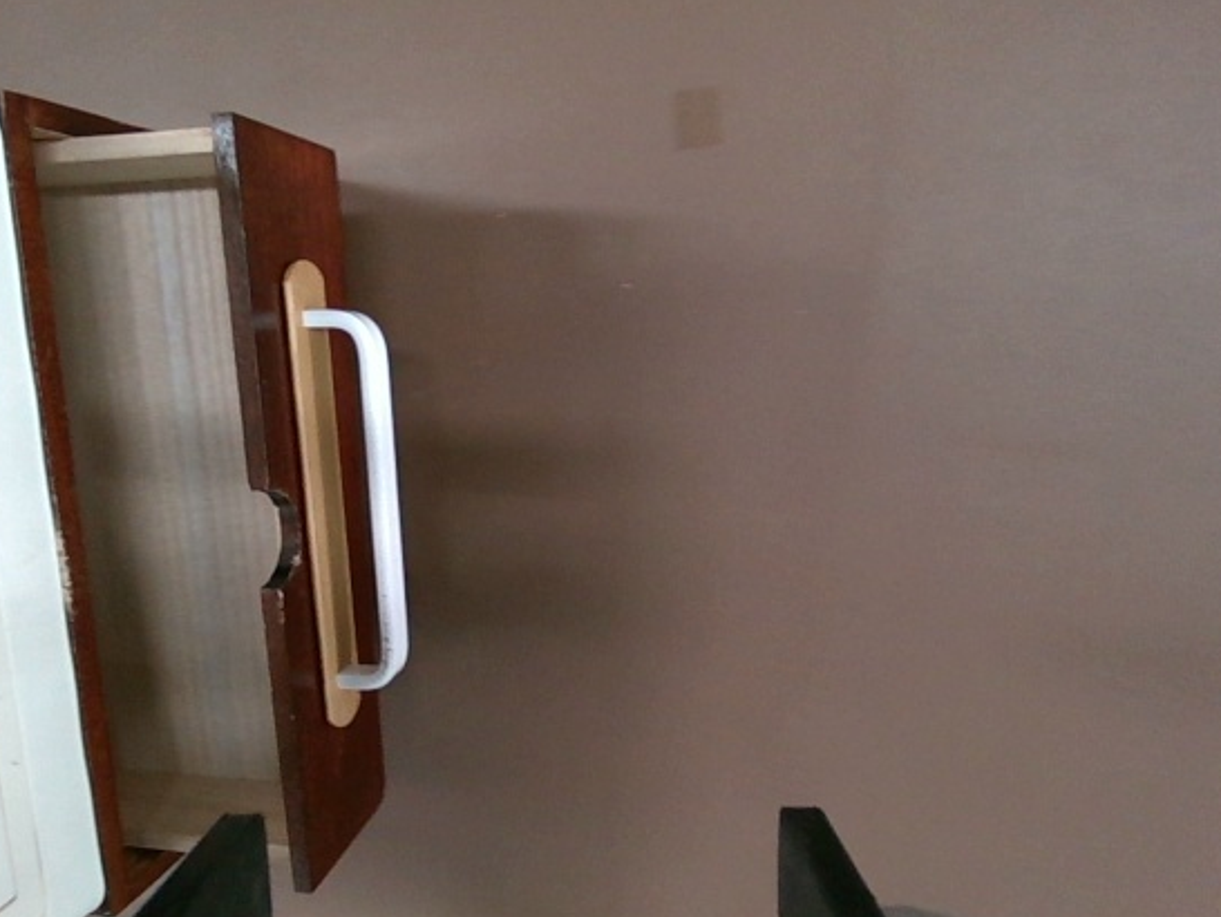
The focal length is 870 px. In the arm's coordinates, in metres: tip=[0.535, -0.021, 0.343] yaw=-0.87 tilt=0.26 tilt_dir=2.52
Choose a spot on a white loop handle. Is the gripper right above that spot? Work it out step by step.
White loop handle: pixel (379, 495)
Where the gripper would land: (706, 467)
Gap right in the picture ~ -0.121 m
Gap up in the picture ~ 0.010 m (measured parallel to the ground, though from here the point appears below the landing spot)
Picture right, in the arm's axes = (cos(yaw), sin(yaw)) = (cos(-0.87), sin(-0.87)) = (0.645, -0.764)
Picture up, in the arm's axes = (-sin(yaw), cos(yaw)) = (0.764, 0.645)
Move = gap right * picture right + gap up * picture up = -0.121 * (0.645, -0.764) + 0.010 * (0.764, 0.645) = (-0.070, 0.099) m
Target = tip + move = (0.535, -0.021) + (-0.070, 0.099) = (0.465, 0.078) m
Distance to move = sqrt((-0.070)**2 + 0.099**2) = 0.121 m
Lined up (within 0.02 m)? 0.121 >= 0.02, so no
